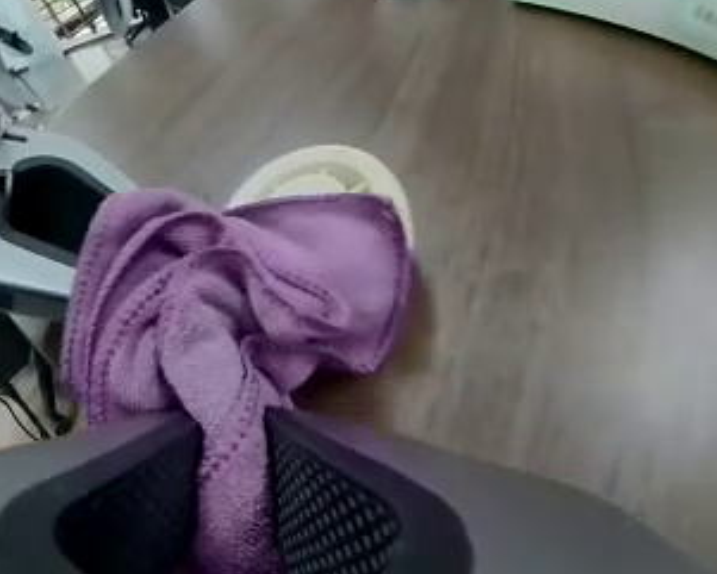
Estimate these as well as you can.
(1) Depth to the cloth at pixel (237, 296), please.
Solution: 4.2 in.
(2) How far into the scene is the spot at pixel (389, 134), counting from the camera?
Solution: 8.3 in.
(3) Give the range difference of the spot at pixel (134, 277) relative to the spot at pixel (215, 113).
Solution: -6.2 in.
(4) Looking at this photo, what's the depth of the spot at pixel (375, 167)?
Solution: 5.4 in.
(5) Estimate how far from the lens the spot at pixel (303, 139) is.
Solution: 8.6 in.
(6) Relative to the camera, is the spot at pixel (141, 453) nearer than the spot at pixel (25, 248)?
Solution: Yes.
